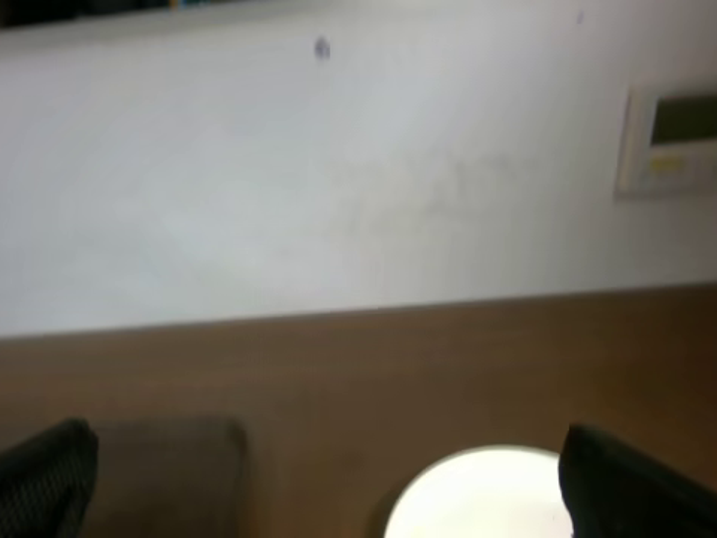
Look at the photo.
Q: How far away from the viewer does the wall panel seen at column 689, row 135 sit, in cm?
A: 58.1 cm
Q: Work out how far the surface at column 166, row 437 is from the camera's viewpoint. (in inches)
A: 18.4 in
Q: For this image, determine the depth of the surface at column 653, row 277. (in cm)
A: 66.7 cm
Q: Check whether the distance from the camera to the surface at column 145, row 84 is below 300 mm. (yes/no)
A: no
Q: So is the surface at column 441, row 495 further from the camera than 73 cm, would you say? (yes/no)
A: no
